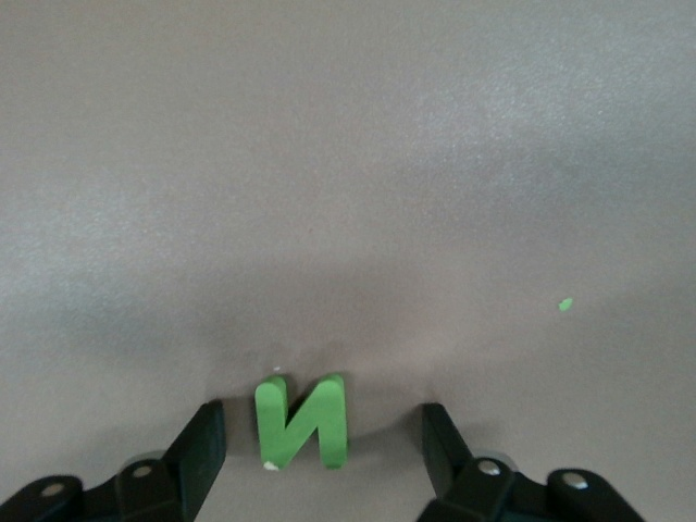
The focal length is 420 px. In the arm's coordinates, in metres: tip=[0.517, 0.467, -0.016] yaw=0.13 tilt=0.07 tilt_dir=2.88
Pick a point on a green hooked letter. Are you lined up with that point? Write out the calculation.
Green hooked letter: at (322, 412)
Where the gripper would land: (322, 415)
Offset right in the picture ≈ 0.002 m
Offset up in the picture ≈ 0.011 m
Picture right, in the arm's axes = (cos(yaw), sin(yaw)) = (cos(0.13), sin(0.13)) = (0.992, 0.130)
Picture up, in the arm's axes = (-sin(yaw), cos(yaw)) = (-0.130, 0.992)
Move = offset right × picture right + offset up × picture up = 0.002 × (0.992, 0.130) + 0.011 × (-0.130, 0.992) = (0.001, 0.011) m
Goal = tip + move = (0.517, 0.467) + (0.001, 0.011) = (0.518, 0.478) m
Length of the move = √(0.001² + 0.011²) = 0.011 m
Lined up (within 0.02 m)? 0.011 < 0.02, so yes
